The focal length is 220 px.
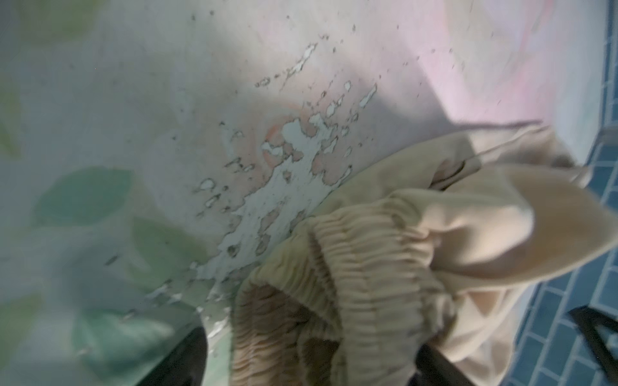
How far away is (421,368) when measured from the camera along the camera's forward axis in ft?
0.252

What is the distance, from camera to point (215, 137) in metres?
0.084

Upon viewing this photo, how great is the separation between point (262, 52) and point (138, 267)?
90 mm

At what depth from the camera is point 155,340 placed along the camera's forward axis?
3.42 inches

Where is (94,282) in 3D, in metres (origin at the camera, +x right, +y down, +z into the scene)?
(-0.070, 0.023, 0.073)

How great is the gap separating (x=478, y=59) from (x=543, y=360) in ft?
2.610

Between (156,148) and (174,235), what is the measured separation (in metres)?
0.031

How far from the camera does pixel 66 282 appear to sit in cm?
6.9

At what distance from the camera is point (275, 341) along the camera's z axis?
0.353 ft

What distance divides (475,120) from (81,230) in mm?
273

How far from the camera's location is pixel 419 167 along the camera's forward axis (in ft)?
0.474

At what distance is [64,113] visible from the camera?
62mm

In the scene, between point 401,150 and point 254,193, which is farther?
point 401,150

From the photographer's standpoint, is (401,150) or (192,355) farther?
(401,150)

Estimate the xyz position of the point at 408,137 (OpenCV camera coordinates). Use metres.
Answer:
(0.074, -0.046, 0.149)

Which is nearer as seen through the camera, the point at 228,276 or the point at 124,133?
the point at 124,133

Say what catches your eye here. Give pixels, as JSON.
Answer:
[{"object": "beige shorts", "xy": [368, 267]}]

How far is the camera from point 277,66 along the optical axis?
3.58 inches
